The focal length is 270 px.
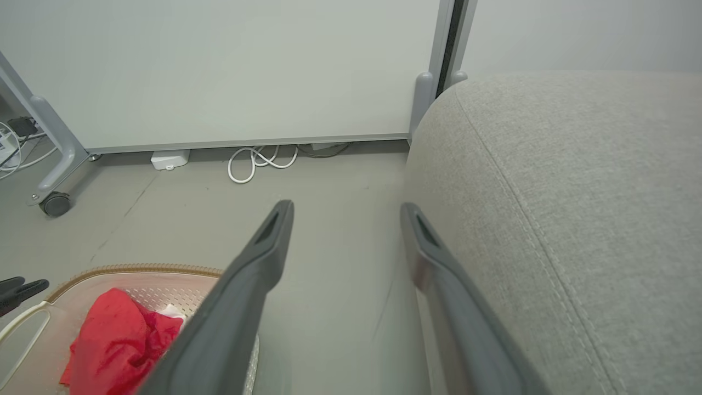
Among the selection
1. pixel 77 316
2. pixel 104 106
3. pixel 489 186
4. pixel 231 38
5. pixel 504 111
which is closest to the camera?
pixel 489 186

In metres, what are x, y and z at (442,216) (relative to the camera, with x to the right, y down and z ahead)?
(0.097, 0.023, 0.277)

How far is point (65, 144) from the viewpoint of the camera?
0.694m

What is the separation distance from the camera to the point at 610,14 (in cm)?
52.2

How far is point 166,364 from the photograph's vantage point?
2.08 inches

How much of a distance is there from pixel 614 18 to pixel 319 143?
743mm

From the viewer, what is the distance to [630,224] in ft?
0.510

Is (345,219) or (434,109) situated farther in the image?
(345,219)

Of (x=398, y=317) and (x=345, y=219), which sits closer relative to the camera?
(x=398, y=317)

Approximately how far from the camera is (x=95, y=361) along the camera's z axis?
0.302 metres

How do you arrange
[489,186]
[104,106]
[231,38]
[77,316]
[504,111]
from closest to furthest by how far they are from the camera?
[489,186] → [504,111] → [77,316] → [231,38] → [104,106]

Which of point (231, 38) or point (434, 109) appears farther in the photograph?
point (231, 38)

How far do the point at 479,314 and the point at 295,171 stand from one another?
726 millimetres

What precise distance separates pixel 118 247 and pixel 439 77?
33.21 inches

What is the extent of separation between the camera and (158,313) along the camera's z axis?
415mm

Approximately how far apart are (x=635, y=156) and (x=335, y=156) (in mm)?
668

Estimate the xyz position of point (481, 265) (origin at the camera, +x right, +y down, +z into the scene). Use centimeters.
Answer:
(10.3, 5.5, 20.5)

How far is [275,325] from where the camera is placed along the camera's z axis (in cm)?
46.1

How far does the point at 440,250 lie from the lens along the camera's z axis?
79 millimetres

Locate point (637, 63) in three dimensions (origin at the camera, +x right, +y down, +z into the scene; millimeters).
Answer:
(695, -317, 595)

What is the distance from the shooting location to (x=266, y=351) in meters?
0.431

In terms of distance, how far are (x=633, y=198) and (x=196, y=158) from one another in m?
0.928

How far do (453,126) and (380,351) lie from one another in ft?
1.189
